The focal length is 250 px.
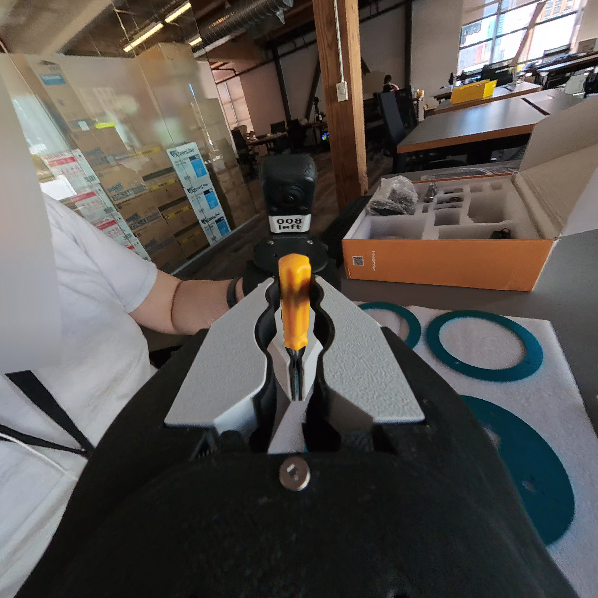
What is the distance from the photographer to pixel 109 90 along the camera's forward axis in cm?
203.3

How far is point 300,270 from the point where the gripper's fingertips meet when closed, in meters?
0.026

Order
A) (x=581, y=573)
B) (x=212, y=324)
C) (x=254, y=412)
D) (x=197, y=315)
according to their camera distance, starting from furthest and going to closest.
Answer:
(x=197, y=315) > (x=581, y=573) > (x=212, y=324) > (x=254, y=412)

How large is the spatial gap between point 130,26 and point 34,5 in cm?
80.7

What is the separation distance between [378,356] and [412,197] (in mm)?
573

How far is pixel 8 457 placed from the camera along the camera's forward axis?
0.204 metres

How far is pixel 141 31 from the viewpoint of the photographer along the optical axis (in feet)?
7.330

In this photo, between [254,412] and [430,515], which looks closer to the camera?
[430,515]

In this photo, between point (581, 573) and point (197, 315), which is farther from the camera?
point (197, 315)

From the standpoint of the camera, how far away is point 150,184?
2.350 metres

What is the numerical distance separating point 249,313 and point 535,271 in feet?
1.428

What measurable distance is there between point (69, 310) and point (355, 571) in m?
0.364

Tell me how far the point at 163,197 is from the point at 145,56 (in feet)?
3.884

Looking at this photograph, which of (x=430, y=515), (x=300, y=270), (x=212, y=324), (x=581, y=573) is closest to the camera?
(x=430, y=515)

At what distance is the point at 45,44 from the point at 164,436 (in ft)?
12.578

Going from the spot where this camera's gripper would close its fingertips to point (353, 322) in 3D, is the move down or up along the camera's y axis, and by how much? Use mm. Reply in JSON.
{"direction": "down", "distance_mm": 22}

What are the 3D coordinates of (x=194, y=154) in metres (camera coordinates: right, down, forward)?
(-1.115, -1.542, 2.686)

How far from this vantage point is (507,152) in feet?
3.865

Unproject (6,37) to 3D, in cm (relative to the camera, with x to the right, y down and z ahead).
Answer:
(-257.9, -231.0, 221.4)

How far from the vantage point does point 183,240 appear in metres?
2.685

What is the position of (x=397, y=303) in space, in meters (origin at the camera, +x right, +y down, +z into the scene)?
(0.164, 0.008, 0.417)

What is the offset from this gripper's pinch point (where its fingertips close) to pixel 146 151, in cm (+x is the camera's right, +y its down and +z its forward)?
(-139.7, -133.9, 214.8)

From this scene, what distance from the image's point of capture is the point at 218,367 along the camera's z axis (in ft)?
0.258

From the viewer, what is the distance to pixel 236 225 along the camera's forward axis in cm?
327.6

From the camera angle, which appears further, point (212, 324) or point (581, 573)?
point (581, 573)

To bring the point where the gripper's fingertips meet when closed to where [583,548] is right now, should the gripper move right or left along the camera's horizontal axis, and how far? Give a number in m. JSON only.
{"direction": "right", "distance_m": 0.198}

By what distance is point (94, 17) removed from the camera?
6.555 ft
